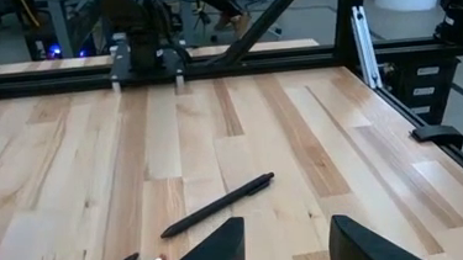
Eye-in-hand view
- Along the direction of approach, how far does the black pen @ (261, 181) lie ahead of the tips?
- 310 mm
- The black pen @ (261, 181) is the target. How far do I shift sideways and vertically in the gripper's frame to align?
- 4 mm left / 111 mm down
